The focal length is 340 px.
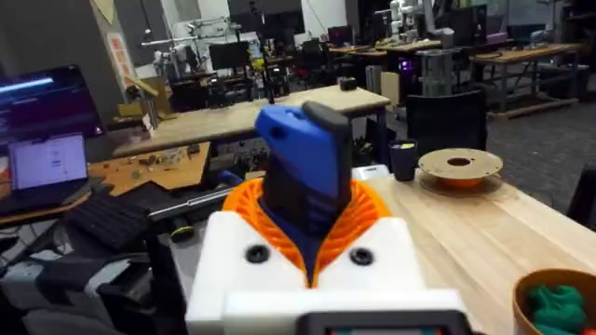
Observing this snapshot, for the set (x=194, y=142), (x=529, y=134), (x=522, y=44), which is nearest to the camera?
(x=194, y=142)

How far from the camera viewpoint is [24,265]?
0.47m

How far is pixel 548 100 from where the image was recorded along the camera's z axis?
159.42 inches

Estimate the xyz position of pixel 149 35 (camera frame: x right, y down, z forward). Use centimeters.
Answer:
(-215.0, -178.8, 479.0)

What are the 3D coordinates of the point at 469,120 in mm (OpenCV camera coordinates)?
(907, -228, 1841)

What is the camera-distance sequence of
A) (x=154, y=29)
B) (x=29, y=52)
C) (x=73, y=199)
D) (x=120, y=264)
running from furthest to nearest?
(x=154, y=29), (x=29, y=52), (x=73, y=199), (x=120, y=264)

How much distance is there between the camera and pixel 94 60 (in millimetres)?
3044

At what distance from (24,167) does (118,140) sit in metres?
0.87

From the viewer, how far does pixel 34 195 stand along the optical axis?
1615mm

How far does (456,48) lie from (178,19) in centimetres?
400.9

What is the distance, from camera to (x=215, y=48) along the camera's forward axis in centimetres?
426.3

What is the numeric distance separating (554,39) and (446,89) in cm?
148.4

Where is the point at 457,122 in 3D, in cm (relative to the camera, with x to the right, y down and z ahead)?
(84.9, -21.9, 185.9)

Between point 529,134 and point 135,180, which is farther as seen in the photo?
point 529,134

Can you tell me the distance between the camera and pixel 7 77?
173.1 centimetres

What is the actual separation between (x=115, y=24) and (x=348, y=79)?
2464 millimetres

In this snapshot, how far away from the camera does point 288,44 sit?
546.0 centimetres

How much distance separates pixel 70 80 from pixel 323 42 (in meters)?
4.09

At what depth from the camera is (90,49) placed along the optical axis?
302.2 cm

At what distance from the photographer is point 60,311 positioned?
45.0 centimetres

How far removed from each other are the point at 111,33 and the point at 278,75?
5.359 feet

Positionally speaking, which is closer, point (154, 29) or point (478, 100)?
point (478, 100)

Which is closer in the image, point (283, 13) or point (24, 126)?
point (24, 126)
